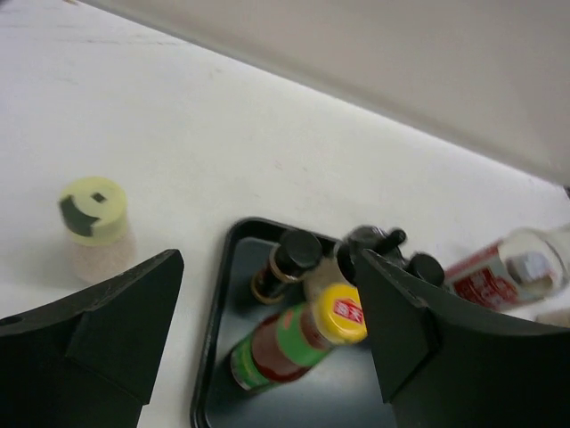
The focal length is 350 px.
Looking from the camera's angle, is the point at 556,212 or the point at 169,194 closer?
the point at 169,194

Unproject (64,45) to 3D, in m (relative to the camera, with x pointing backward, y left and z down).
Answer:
(-0.481, 0.299, -0.243)

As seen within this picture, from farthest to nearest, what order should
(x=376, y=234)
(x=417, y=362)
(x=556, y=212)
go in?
(x=556, y=212) → (x=376, y=234) → (x=417, y=362)

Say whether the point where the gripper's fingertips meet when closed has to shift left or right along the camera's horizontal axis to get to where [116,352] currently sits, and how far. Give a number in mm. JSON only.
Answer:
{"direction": "left", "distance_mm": 39}

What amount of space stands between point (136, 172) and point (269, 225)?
171mm

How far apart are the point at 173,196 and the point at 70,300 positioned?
0.335 metres

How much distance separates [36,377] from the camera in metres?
0.064

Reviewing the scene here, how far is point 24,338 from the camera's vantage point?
0.061 m

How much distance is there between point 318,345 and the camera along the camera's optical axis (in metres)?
0.207

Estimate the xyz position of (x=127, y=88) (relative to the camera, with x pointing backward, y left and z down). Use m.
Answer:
(-0.478, 0.209, -0.181)

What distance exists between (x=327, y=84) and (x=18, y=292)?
1.867 feet

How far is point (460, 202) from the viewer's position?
0.610 metres

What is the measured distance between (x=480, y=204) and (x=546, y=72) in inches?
9.76

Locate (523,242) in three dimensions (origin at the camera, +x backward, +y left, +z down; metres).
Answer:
(-0.320, -0.228, 0.022)

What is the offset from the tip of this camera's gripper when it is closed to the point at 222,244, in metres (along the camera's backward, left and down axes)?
(-0.256, 0.061, 0.013)

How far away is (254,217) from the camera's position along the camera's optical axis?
41.1 cm

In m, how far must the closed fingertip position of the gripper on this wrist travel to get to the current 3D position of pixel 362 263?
0.040

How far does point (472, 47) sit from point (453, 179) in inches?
8.77

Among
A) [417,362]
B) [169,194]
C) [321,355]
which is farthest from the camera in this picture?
[169,194]

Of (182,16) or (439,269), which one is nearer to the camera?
(439,269)

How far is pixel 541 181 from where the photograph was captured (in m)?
0.758

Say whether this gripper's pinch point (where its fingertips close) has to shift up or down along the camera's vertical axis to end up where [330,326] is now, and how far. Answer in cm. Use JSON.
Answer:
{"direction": "down", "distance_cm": 4.2}

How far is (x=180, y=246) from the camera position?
386 millimetres

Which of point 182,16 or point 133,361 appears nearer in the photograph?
point 133,361

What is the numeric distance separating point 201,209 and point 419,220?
13.35 inches

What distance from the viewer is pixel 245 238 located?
0.417 metres

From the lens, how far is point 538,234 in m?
0.318
